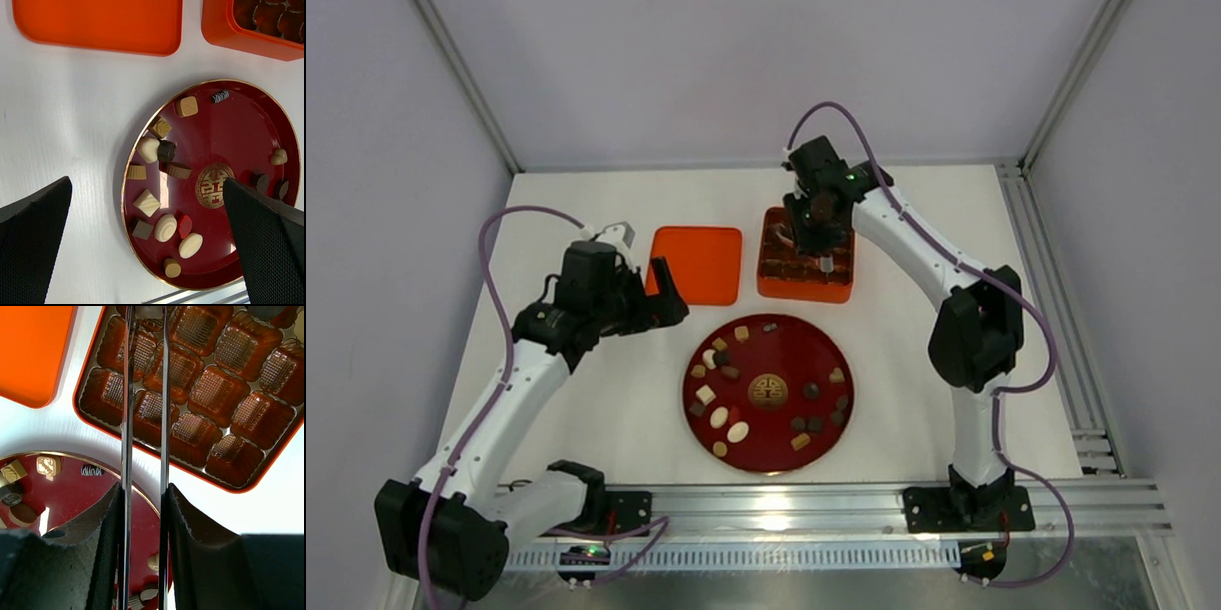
I'd like to know which is nearer the camera: the orange moulded tray near <244, 486> or pixel <95, 578>. pixel <95, 578>
I'd like to know which is nearer the camera: pixel <234, 394> or pixel <295, 482>. pixel <234, 394>
I'd like to know which is nearer the camera: pixel <56, 535> or pixel <139, 584>. pixel <56, 535>
Give me the range from the camera to pixel <189, 387>. approx. 9.8 inches
Compute the norm of the vector from the orange moulded tray near <244, 486> to pixel <35, 401>. approx. 9.3 inches
How far is pixel <189, 387> from pixel <56, 535>? approx. 8.3 inches
Compute the depth of pixel <35, 401> in camera coordinates. approx. 10.8 inches
